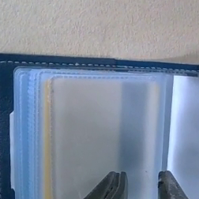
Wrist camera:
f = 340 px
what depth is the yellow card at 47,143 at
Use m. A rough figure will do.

Depth: 0.16 m.

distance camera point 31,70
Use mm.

I'd say 159 mm.

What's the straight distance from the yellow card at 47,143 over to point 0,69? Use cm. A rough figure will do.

They're about 4 cm apart.

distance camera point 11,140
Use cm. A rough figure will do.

Somewhere near 17 cm.

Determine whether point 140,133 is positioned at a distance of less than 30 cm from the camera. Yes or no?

Yes

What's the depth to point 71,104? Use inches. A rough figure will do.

The camera is 6 in from point 71,104.

